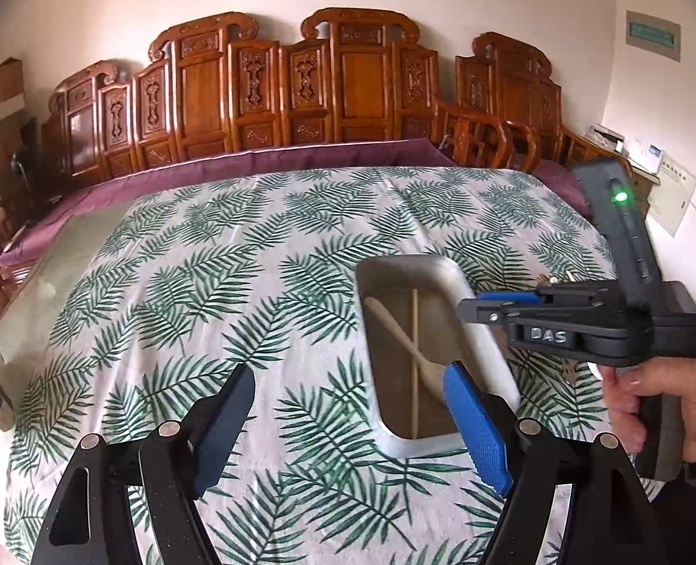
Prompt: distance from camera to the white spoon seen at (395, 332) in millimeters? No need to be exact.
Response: The camera sees the white spoon seen at (395, 332) at a depth of 320 mm.

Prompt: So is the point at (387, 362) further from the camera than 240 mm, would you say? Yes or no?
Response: yes

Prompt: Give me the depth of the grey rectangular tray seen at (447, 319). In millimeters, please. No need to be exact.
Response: The grey rectangular tray seen at (447, 319) sits 341 mm from the camera.

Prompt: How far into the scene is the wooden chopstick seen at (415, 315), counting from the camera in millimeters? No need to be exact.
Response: The camera's distance to the wooden chopstick seen at (415, 315) comes out to 346 mm.

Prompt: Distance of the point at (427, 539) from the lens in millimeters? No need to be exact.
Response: Measured from the camera, the point at (427, 539) is 169 mm away.

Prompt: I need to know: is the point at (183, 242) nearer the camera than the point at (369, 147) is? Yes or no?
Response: yes

